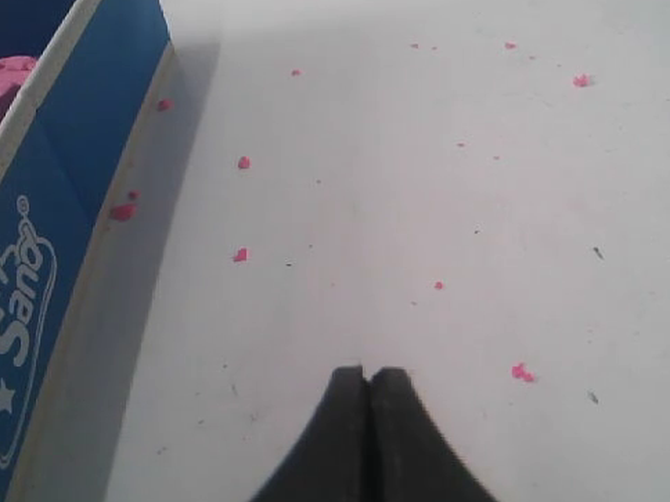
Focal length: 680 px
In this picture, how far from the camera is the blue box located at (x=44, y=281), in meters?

Roughly 0.30m from the viewpoint.

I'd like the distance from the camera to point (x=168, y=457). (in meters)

Estimated at 0.26m.

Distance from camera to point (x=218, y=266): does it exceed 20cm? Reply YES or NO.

YES.

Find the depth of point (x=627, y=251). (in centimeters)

The depth is 30cm.

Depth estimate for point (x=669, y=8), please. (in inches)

Somewhere near 17in.

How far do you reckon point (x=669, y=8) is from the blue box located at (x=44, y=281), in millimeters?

Roughly 409mm in a straight line.

